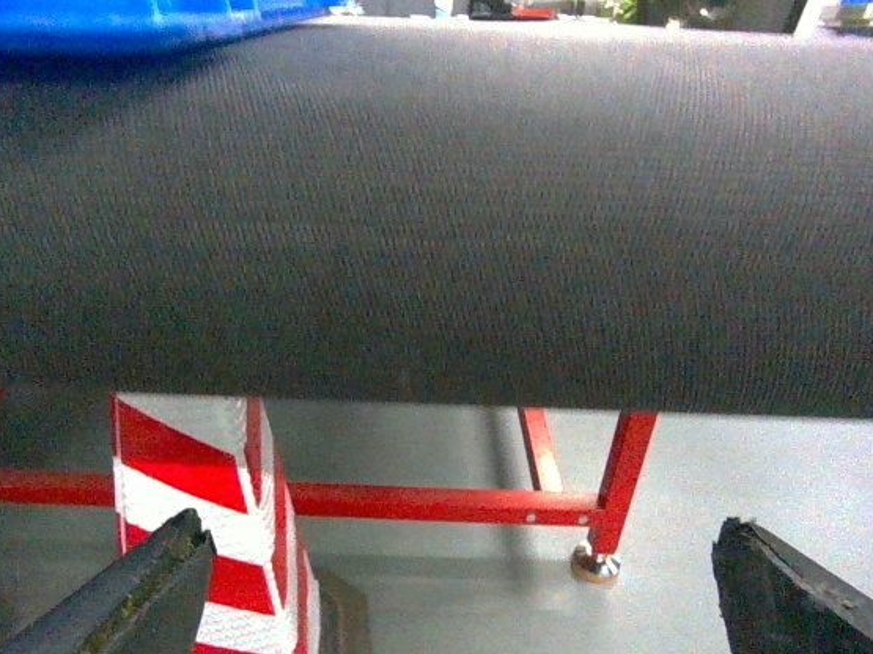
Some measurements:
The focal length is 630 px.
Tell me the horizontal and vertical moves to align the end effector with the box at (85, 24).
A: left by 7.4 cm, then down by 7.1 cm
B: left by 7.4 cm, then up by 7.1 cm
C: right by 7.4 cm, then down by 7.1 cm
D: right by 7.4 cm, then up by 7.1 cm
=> B
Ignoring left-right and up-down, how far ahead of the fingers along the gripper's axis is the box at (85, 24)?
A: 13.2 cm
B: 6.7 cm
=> B
